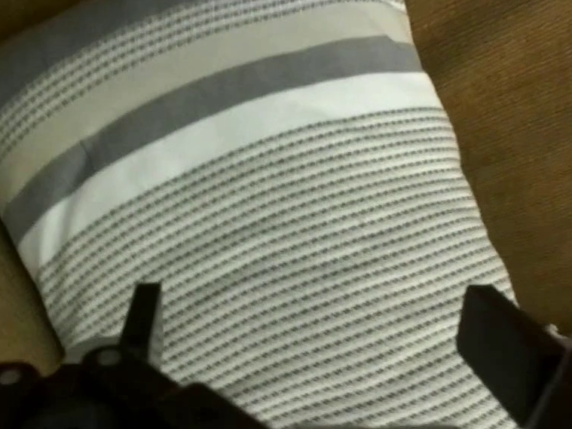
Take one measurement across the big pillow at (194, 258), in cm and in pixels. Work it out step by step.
True span ≈ 28.2 cm
Endpoints: (48, 313), (459, 160)
Apparent span = √((459 - 48)² + (313 - 160)²) = 439 px
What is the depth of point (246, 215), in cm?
31.5
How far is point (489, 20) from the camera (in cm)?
41.6
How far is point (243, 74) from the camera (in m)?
0.323
